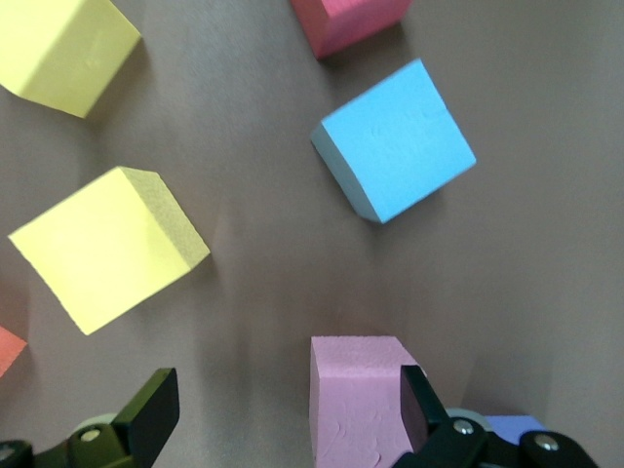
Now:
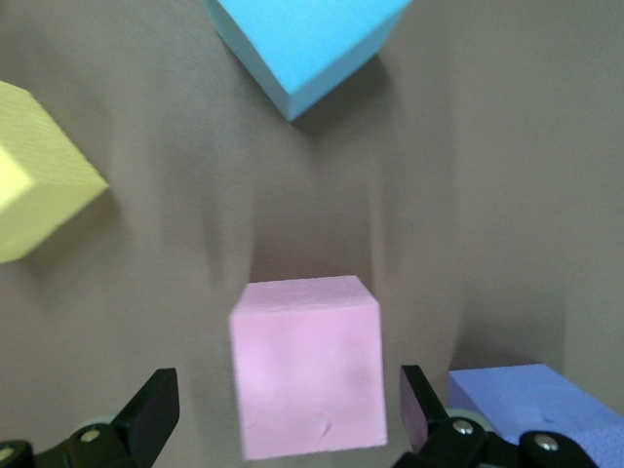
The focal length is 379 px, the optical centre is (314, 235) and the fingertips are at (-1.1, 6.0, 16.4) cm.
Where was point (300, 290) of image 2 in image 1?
[359, 350]
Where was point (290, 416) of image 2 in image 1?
[352, 451]
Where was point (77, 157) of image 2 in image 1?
[192, 230]
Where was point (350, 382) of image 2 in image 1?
[397, 429]
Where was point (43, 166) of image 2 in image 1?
[187, 249]
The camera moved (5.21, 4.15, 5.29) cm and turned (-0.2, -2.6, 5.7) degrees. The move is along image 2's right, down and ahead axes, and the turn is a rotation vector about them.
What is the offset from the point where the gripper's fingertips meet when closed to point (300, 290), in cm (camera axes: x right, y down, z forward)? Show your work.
Match in image 1: (359, 350)
Lens distortion: small
Without the rotation = (359, 350) rotated by (0.2, 2.6, -5.7) degrees = (388, 343)
Shift in x = 388 − 300 = 88 px
Pixels from centre = 388 − 314 = 74 px
Depth = (focal length × move right − pixels from centre × move ahead) / shift = (379 × 5.21 − 74 × 5.29) / 88 = (1974.59 − 391.46) / 88 = 1583.13 / 88 = 18.0 cm
Right of the camera = (x − centre x) × depth / focal length = (300 − 314) × 18.0 / 379 = -0.7 cm
Down from the camera = (y − centre y) × depth / focal length = (290 − 235) × 18.0 / 379 = 2.6 cm
Offset = (right, down, depth) − fingertips = (-0.7, 2.6, 18.0) − (-1.1, 6.0, 16.4) = (0.4, -3.4, 1.6) cm
If I closed now, would that point be between the fingertips? no
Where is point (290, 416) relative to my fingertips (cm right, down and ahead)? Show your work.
Match in image 1: (352, 451)
Lens distortion: small
Without the rotation = (352, 451) rotated by (0.2, 2.6, -5.7) degrees = (391, 445)
Shift in x = 391 − 290 = 101 px
Pixels from centre = 391 − 314 = 77 px
Depth = (focal length × move right − pixels from centre × move ahead) / shift = (379 × 5.21 − 77 × 5.29) / 101 = (1974.59 − 407.33) / 101 = 1567.26 / 101 = 15.5 cm
Right of the camera = (x − centre x) × depth / focal length = (290 − 314) × 15.5 / 379 = -1.0 cm
Down from the camera = (y − centre y) × depth / focal length = (416 − 235) × 15.5 / 379 = 7.4 cm
Offset = (right, down, depth) − fingertips = (-1.0, 7.4, 15.5) − (-1.1, 6.0, 16.4) = (0.1, 1.4, -0.9) cm
If I closed now, would that point be between the fingertips? maybe
